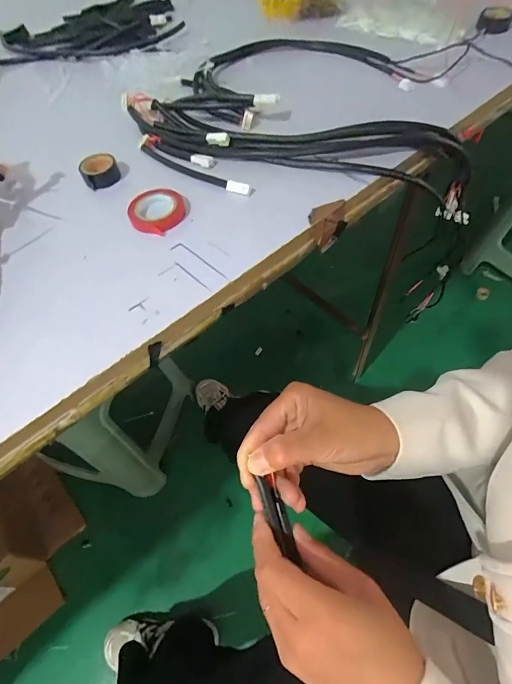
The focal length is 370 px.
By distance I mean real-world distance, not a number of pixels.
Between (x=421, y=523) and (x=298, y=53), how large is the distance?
0.667 m

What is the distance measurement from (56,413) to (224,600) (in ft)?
2.622

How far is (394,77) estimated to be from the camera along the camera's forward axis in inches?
20.79

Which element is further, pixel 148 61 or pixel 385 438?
pixel 148 61

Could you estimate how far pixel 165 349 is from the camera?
0.327 metres

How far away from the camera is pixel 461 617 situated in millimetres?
298

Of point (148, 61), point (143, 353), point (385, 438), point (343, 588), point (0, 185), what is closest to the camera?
point (343, 588)

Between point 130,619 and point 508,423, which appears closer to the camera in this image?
point 508,423

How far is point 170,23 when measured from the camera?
2.162ft

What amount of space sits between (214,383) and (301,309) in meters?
0.360

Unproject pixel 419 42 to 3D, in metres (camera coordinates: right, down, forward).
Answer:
(0.244, -0.444, 0.552)

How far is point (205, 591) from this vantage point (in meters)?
0.878

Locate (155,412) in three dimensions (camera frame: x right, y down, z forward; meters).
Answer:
(-0.305, 0.213, 1.125)

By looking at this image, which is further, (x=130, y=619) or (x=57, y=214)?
(x=130, y=619)

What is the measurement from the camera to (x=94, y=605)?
0.883 meters

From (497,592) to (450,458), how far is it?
95mm

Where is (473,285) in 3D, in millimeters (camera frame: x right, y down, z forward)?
(783, -204, 1337)

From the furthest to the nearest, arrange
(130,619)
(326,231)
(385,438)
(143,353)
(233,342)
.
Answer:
1. (233,342)
2. (130,619)
3. (326,231)
4. (143,353)
5. (385,438)

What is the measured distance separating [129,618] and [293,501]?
832 mm

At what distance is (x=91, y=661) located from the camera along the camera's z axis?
0.826m

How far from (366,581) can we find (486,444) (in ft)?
0.464

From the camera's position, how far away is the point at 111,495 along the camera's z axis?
98.2cm

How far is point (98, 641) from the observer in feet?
2.775
